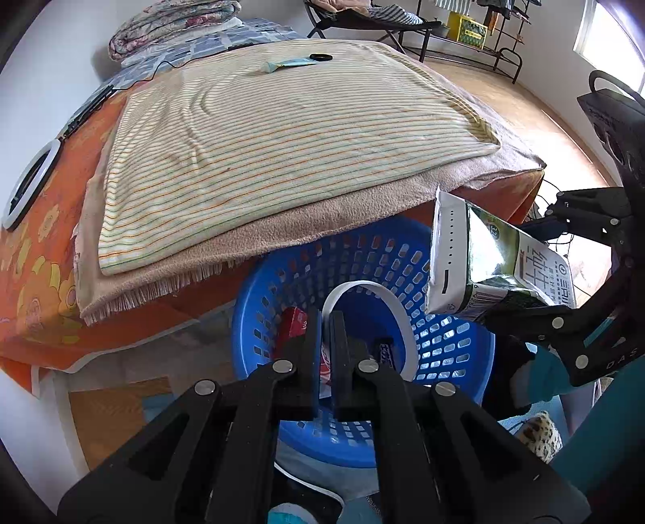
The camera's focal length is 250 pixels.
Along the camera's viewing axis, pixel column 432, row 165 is 21.8 cm out.
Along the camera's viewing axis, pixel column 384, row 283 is 36.2 cm out.
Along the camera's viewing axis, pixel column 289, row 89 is 28.3 cm out.
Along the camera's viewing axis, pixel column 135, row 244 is 15.9 cm out.
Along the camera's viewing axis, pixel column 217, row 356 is 40.5 cm out.
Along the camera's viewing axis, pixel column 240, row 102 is 26.5 cm out.
